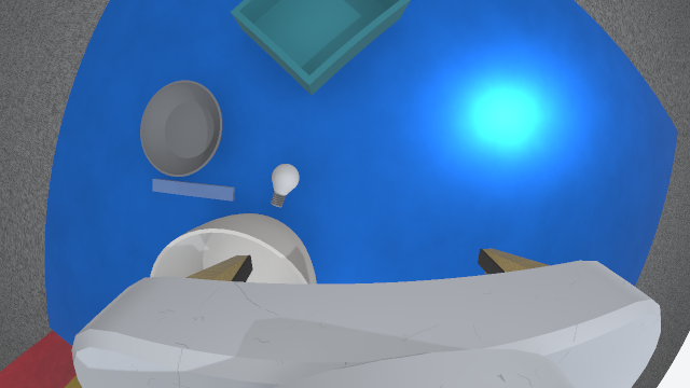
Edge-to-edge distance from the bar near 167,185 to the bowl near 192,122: 0.6 inches
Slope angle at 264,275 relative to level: 0 degrees
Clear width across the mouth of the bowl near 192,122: 3.4 inches
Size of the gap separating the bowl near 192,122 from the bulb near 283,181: 2.2 inches
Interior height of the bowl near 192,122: 0.9 inches
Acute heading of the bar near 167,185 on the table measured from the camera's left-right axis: 7 degrees
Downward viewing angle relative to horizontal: 81 degrees
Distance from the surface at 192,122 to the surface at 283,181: 4.4 inches
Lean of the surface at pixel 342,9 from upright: 90 degrees
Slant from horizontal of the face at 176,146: 1 degree
